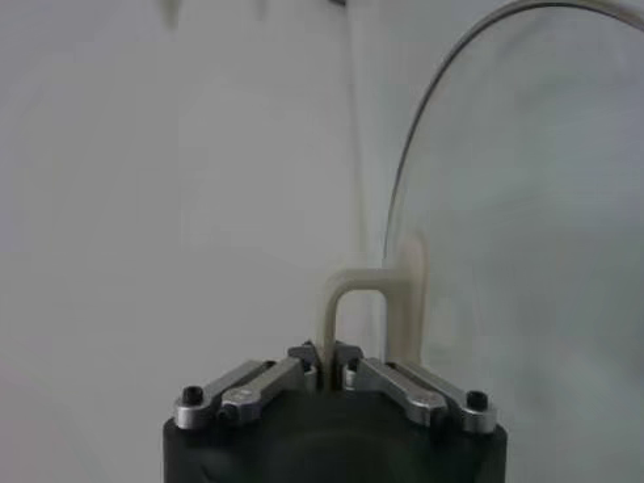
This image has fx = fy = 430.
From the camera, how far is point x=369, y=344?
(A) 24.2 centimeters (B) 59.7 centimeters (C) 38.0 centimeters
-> B
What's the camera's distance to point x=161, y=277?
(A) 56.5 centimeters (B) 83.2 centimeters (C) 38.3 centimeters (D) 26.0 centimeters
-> A
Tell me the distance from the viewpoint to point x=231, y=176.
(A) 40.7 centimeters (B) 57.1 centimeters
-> B
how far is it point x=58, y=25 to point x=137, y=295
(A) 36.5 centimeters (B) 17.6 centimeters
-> A
